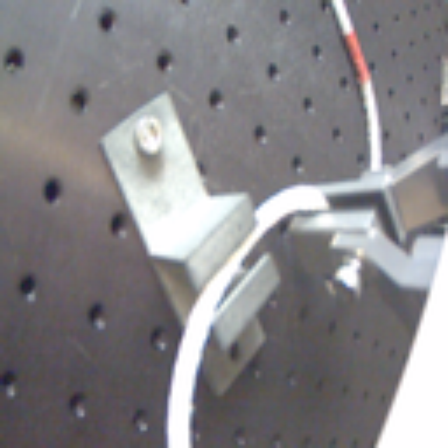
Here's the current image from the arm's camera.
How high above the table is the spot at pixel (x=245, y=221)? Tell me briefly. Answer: It's 2.8 cm up.
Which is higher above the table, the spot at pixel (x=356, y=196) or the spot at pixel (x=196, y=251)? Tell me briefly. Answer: It's the spot at pixel (x=356, y=196).
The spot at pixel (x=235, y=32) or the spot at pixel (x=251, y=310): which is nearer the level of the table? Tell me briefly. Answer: It's the spot at pixel (x=235, y=32).
